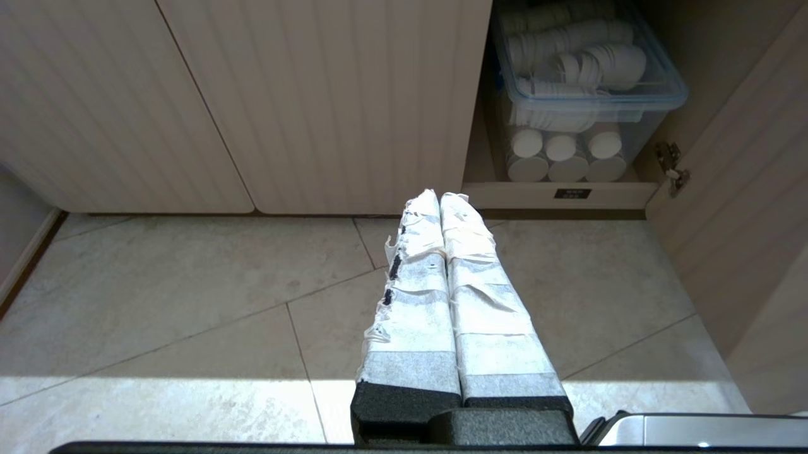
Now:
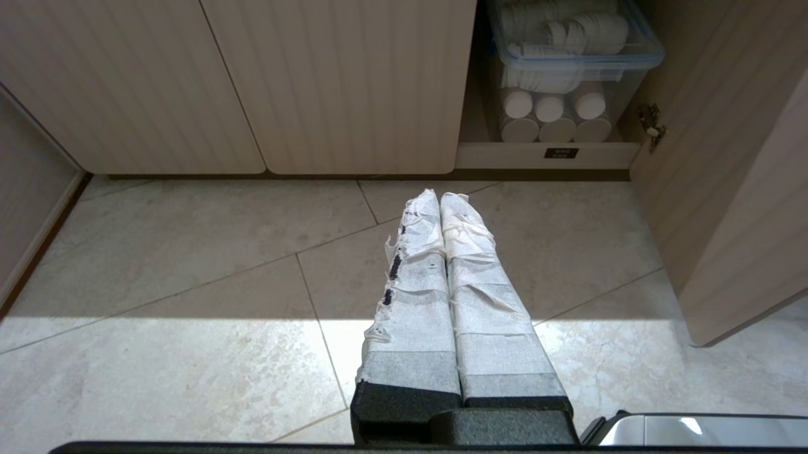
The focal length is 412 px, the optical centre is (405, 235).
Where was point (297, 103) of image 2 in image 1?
[287, 144]
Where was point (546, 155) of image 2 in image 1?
[557, 195]
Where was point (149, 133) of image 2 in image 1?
[127, 174]
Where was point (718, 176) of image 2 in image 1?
[750, 233]
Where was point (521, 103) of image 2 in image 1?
[530, 141]
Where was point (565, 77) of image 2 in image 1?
[580, 117]
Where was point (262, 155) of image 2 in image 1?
[249, 193]
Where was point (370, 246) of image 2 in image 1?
[367, 294]
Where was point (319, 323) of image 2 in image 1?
[310, 384]
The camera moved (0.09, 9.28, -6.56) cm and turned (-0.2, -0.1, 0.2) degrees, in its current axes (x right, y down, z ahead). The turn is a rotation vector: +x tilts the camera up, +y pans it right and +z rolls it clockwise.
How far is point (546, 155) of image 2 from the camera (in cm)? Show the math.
Match in image 1: (557, 195)
Lens distortion: small
With the camera's turn undone = (557, 195) rotated by (0.2, 0.1, -0.2) degrees = (558, 193)
Shift in y = 193 - 155 = 38 px
Pixels from centre = 193 - 235 = -42 px
Depth = (focal length * move down - pixels from centre * move ahead) / shift = (412 * 9.28 - (-42) * (-6.56)) / 38 = (3823.36 - 275.52) / 38 = 3547.84 / 38 = 93.4 cm
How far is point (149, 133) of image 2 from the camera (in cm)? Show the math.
Match in image 1: (127, 174)
Lens distortion: small
With the camera's turn undone = (127, 174) rotated by (0.2, 0.1, -0.2) degrees = (128, 174)
Shift in y = 174 - 133 = 41 px
Pixels from centre = 174 - 235 = -61 px
Depth = (focal length * move down - pixels from centre * move ahead) / shift = (412 * 9.28 - (-61) * (-6.56)) / 41 = (3823.36 - 400.16) / 41 = 3423.2 / 41 = 83.5 cm
